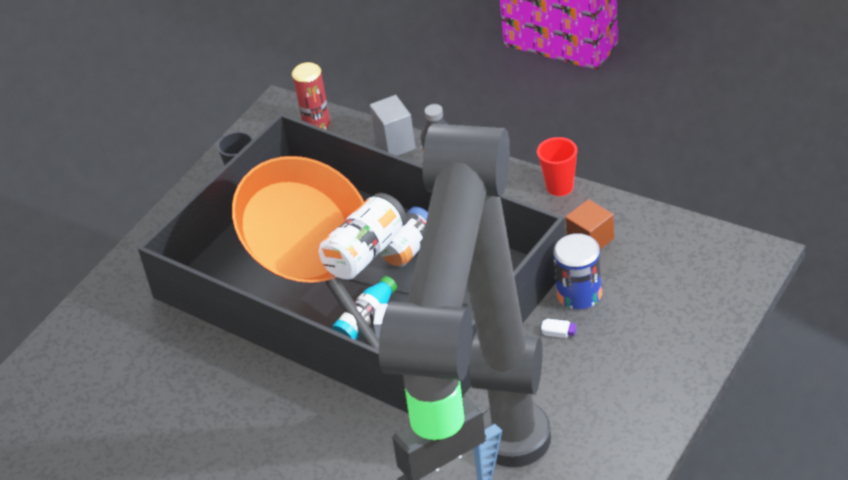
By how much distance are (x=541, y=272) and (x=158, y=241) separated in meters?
0.66

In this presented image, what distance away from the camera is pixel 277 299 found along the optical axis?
2.91 metres

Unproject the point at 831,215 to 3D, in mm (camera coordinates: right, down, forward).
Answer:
(908, -55, 3776)

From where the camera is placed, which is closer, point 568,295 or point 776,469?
point 568,295

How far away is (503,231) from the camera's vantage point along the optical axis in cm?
223.2

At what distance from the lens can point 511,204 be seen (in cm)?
285.7

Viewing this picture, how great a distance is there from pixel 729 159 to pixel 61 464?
187.6 centimetres

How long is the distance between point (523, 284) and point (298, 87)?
660 mm

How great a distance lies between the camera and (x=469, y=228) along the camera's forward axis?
6.736ft

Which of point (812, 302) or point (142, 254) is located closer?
point (142, 254)

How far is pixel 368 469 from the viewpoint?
8.597 ft

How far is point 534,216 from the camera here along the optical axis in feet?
9.32

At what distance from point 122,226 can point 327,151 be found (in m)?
1.09

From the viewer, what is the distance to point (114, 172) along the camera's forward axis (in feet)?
13.63

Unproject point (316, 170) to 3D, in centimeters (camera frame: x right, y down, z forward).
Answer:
(-18.6, -12.0, 293.5)

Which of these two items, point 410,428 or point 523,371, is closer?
point 410,428

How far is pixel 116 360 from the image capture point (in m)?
2.85

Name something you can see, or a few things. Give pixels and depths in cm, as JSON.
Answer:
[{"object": "can", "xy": [577, 271], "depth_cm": 275.1}, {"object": "jar", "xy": [362, 236], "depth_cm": 279.0}]
